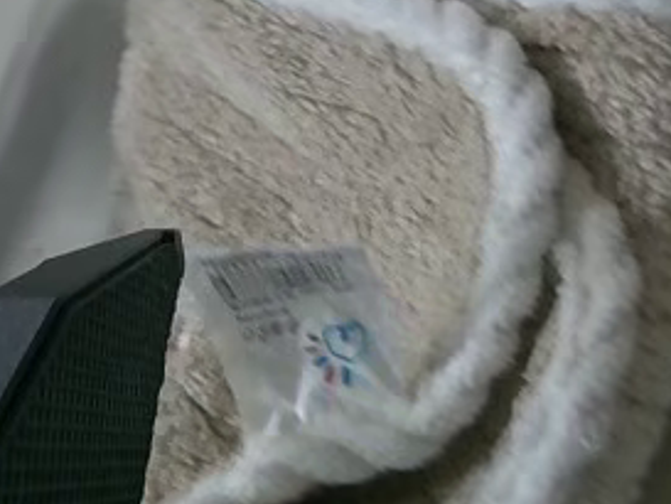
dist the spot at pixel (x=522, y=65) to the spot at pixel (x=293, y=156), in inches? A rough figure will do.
about 2 inches
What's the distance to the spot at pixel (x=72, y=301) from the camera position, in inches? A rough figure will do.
about 3 inches
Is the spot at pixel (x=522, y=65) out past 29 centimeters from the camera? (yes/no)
no
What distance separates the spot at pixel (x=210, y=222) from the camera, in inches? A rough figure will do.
about 8 inches
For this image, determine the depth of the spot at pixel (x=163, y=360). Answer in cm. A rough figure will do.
about 10 centimeters
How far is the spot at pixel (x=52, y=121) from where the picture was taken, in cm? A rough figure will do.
about 33 centimeters
